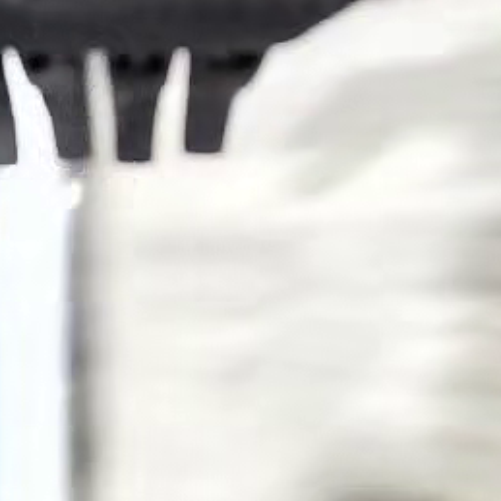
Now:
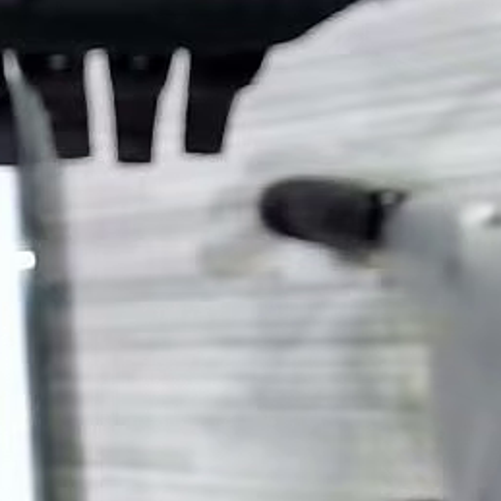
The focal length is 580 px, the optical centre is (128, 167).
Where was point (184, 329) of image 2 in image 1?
[245, 312]
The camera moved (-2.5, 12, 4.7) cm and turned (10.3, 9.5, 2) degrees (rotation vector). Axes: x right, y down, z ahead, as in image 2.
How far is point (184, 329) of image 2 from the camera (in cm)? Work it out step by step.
In image 1: (245, 312)
Lens distortion: small
Without the rotation = (245, 312) rotated by (-10.3, -9.5, -2) degrees = (158, 422)
Shift in y = 422 − 329 = 93 px
Pixels from centre = 422 − 167 = 255 px
Depth = (focal length × move down − pixels from centre × move ahead) / shift = (580 × 12 − 255 × 4.7) / 93 = (6960 − 1198.5) / 93 = 5761.5 / 93 = 62.0 cm
